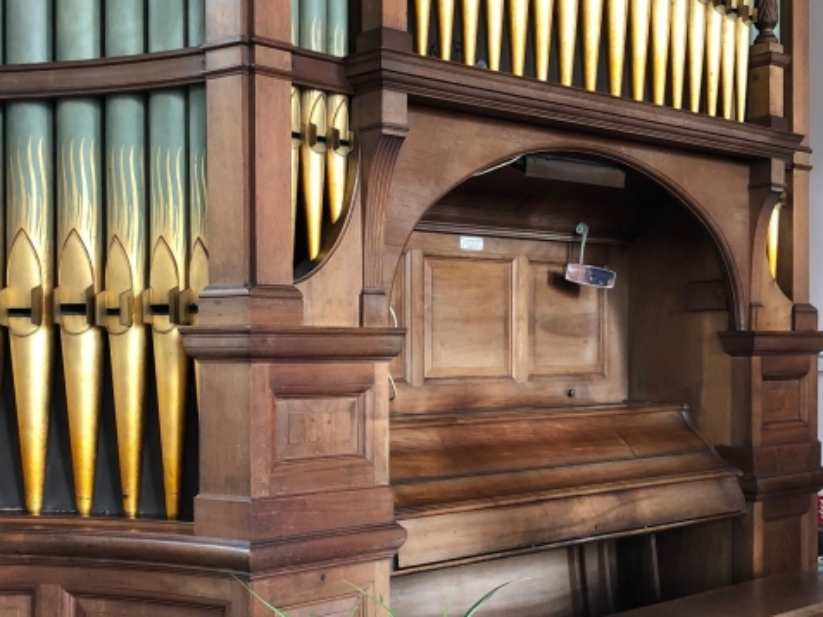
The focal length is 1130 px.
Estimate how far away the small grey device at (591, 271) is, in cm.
373.2
